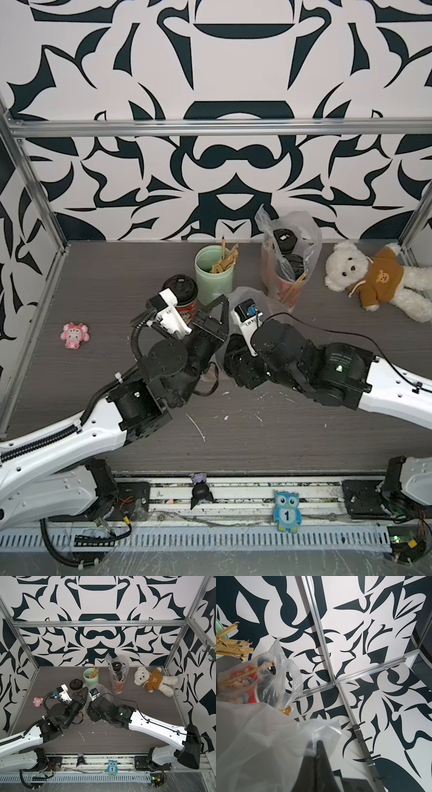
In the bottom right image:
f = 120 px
[request] Measured from the camera, is pixel (315,699) farther than pixel (335,764)? Format: JSON
[reply] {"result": true}
[request] Measured from the camera, is pixel (347,616) farther than pixel (429,717)? Format: JSON
[reply] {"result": false}
[request] Measured from the camera, is pixel (386,740) farther than pixel (318,722)? Format: JSON
[reply] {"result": true}
[request] How far from the camera would you say pixel (372,758) is (centimetres)? Format: JSON
[reply] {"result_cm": 64.7}
[request] How far would I have to move to get from pixel (318,722) to pixel (335,764) in a straight line (centimetres)? Format: JSON
[reply] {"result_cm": 67.0}
[request] distance from pixel (386,740) to pixel (315,699) (centimetres)? Format: JSON
[reply] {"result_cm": 47.1}
